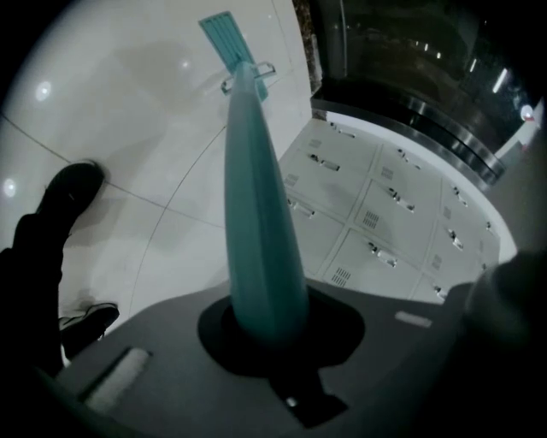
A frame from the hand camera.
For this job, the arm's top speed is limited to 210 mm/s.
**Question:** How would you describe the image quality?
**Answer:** Dim, slightly soft, with dark fisheye edges

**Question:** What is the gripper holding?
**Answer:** Nothing that can be seen

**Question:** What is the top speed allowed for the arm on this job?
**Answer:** The arm's top speed is limited to 210 mm/s.

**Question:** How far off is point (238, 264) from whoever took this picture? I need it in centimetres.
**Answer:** approximately 7.2 cm

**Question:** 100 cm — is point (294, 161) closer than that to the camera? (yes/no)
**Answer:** yes

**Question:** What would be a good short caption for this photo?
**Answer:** A wide-angle gripper view shows a pale tiled floor, a person's dark shoes and a bank of white compartments.

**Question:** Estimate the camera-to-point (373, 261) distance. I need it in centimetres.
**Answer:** approximately 45.9 cm

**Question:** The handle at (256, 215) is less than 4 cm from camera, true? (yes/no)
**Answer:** no

